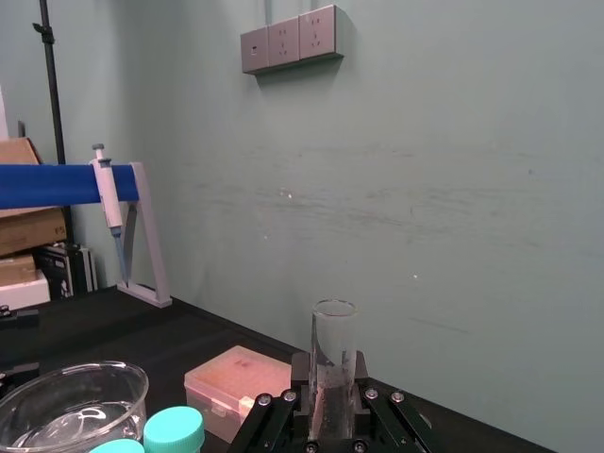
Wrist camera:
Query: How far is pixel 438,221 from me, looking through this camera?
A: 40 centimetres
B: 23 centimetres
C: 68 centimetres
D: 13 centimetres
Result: C
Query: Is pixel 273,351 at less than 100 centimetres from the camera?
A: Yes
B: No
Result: A
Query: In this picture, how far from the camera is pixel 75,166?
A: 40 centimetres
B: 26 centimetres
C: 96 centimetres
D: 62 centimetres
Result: D
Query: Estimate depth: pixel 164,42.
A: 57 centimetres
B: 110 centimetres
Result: B
